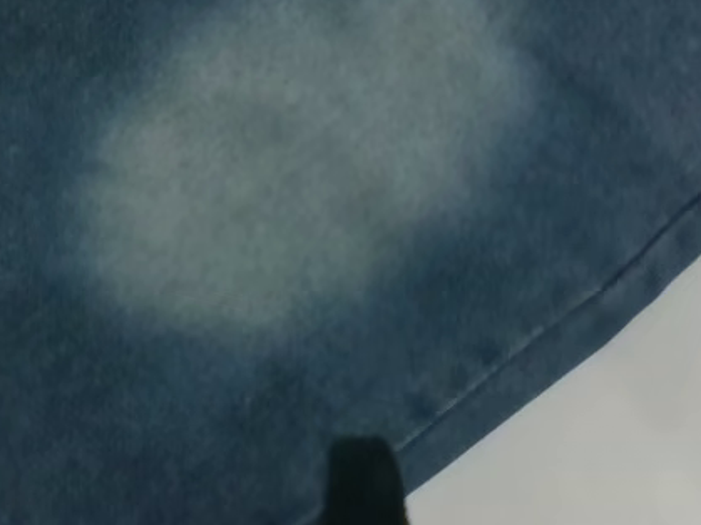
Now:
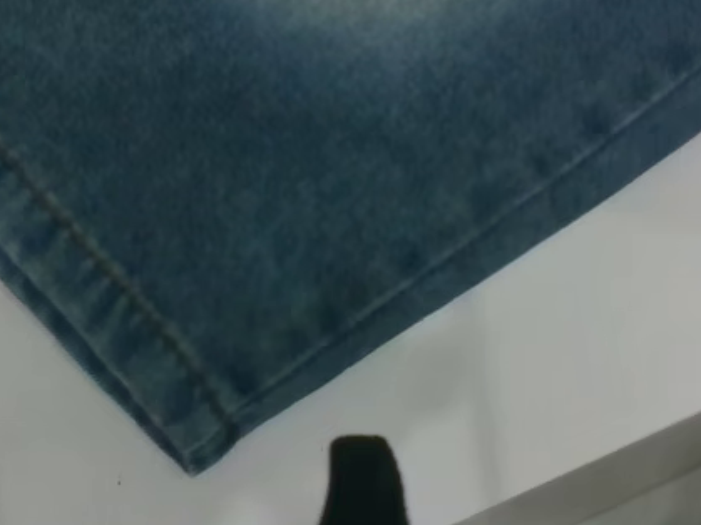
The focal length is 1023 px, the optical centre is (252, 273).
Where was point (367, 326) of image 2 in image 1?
out of view
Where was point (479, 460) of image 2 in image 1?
out of view
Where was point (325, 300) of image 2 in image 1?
out of view
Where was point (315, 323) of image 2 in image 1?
out of view
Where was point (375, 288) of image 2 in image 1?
out of view
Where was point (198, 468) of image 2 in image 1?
out of view
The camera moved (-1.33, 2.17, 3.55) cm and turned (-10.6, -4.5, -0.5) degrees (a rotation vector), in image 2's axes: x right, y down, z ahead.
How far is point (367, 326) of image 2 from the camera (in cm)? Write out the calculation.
Match in image 1: out of view, so can't triangulate
Estimated depth ≈ 25.9 cm
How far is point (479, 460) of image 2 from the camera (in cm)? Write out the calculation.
Match in image 1: out of view, so can't triangulate
Estimated depth ≈ 27.2 cm
